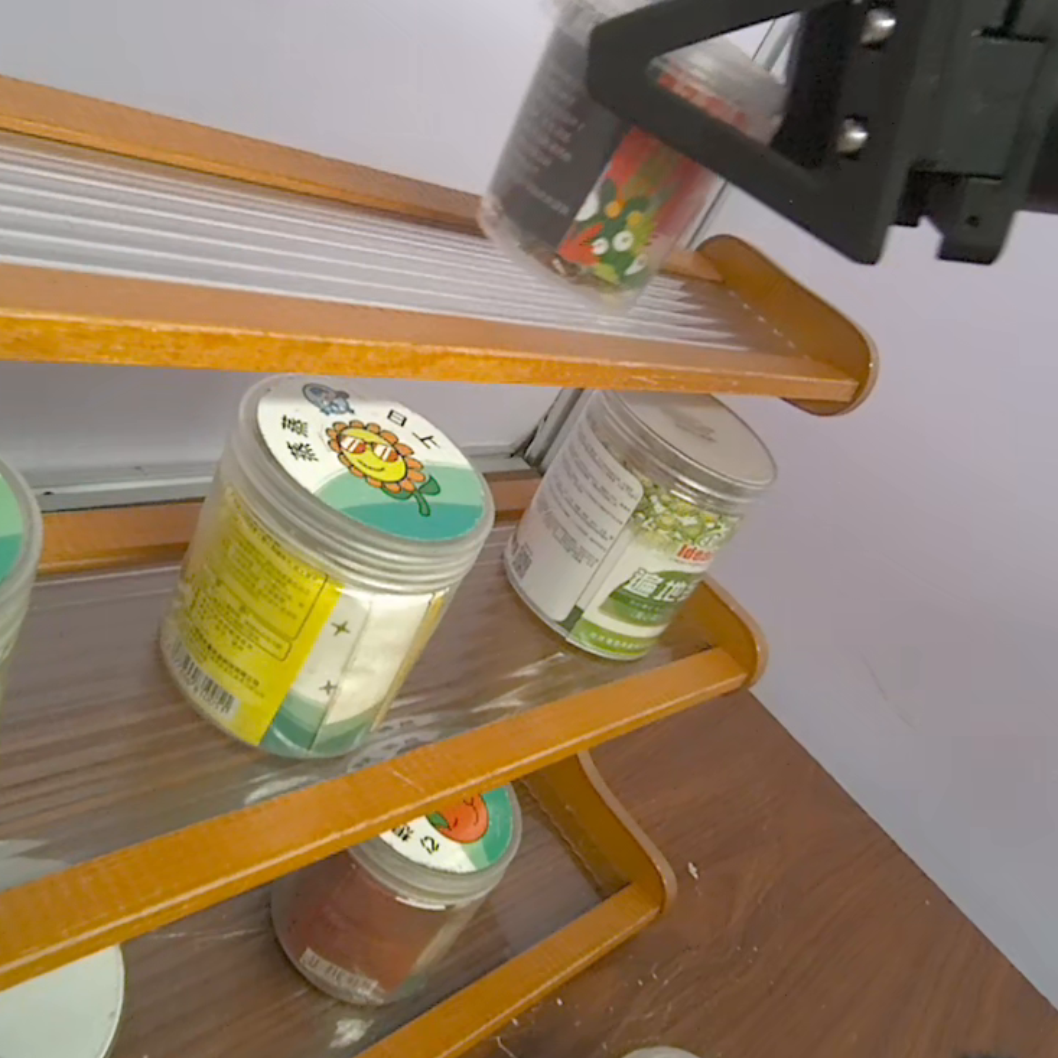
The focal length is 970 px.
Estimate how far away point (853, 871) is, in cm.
65.5
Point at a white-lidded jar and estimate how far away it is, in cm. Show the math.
Position in the image: (342, 529)
Edges: (196, 528), (441, 616)
Apparent span = √((441 - 196)² + (616 - 528)²) = 260 px
True span ≈ 7.7 cm
Distance = focal length · true span / apparent span = 970 · 7.7 / 260 = 28.7 cm
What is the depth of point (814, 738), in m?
0.799
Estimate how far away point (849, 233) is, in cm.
21.8
